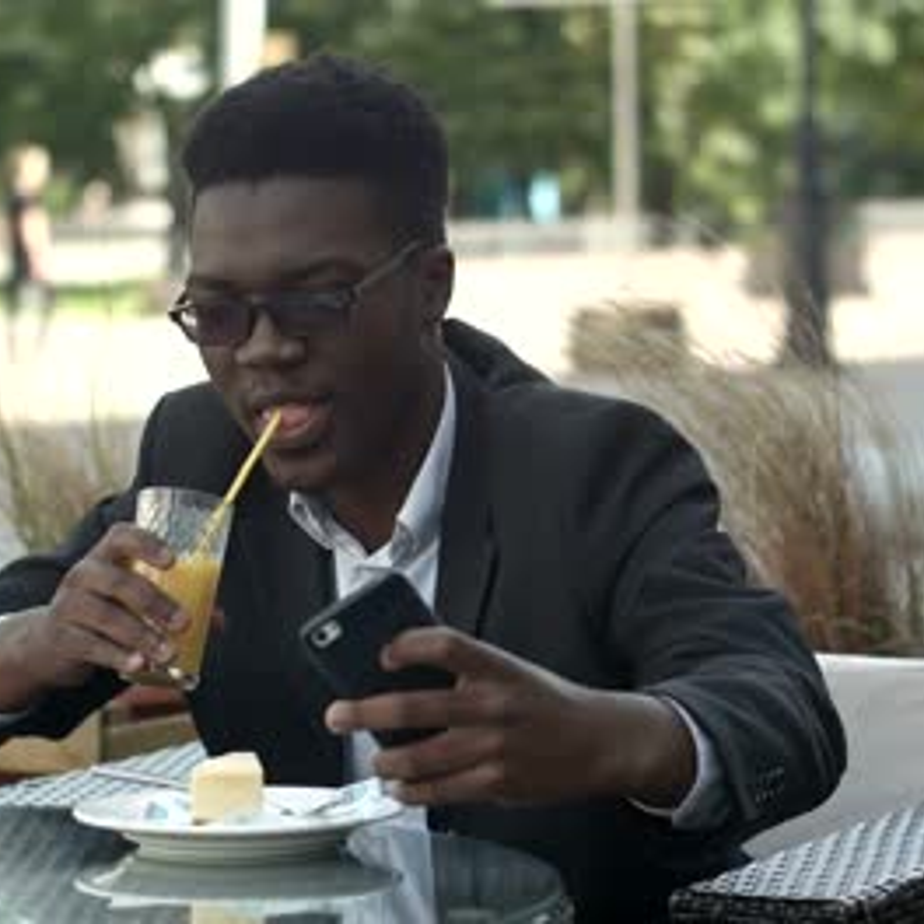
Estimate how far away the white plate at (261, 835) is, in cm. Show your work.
Endpoints: (77, 823), (400, 814)
Real span ≈ 29.8 cm
Span in pixels = √((400 − 77)² + (823 − 814)²) = 323 px
Focal length ≈ 3700 px
Distance = focal length × real span / span in pixels = 3700 × 29.8 / 323 = 341.4 cm
